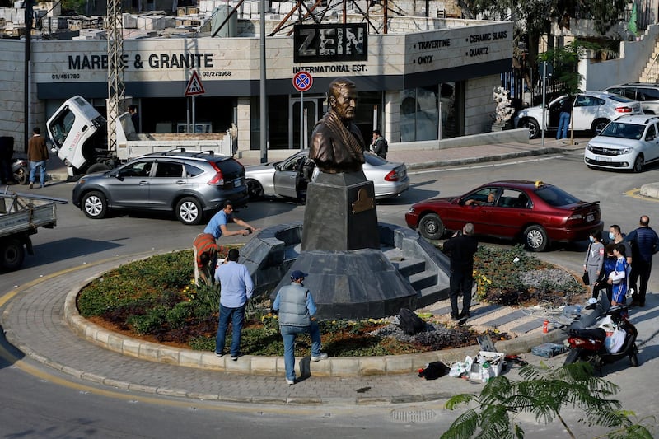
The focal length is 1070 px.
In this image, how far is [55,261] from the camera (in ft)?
66.6

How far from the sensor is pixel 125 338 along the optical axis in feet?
48.2

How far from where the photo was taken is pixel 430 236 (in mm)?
22078

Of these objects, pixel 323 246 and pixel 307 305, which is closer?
pixel 307 305

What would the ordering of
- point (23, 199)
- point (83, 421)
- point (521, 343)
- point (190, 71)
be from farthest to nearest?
point (190, 71) → point (23, 199) → point (521, 343) → point (83, 421)

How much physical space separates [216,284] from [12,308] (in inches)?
131

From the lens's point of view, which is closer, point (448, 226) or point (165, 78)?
point (448, 226)

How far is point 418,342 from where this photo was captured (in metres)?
14.4

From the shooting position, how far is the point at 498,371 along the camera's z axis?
13477 millimetres

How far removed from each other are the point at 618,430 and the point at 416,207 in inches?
582

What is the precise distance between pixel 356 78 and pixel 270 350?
2049cm

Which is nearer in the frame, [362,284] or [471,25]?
[362,284]

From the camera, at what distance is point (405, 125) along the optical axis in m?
35.1

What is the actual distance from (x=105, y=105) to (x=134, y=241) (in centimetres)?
1247

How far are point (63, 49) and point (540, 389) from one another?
2695cm

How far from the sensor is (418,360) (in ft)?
45.0

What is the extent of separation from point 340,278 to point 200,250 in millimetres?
2432

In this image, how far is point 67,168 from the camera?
29.0 metres

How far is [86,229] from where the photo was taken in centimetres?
2308

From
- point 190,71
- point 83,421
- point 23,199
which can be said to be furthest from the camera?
point 190,71

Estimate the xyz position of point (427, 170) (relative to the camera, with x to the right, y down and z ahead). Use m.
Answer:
(2.84, -1.40, 30.88)

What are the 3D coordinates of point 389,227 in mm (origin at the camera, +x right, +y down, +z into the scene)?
(1017, 140, 18234)

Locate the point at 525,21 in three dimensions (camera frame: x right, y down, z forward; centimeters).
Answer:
(765, -776, 4188)
